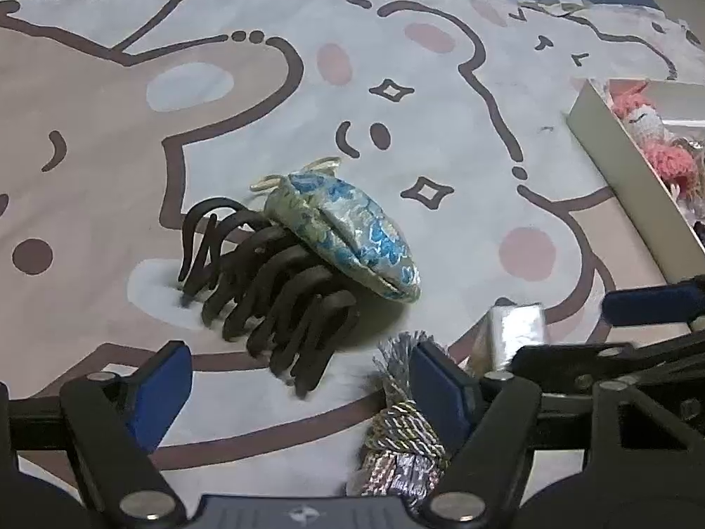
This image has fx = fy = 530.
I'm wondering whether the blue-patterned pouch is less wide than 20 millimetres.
no

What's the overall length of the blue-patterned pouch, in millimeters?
approx. 78 millimetres

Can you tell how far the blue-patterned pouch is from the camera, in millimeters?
approx. 223 millimetres

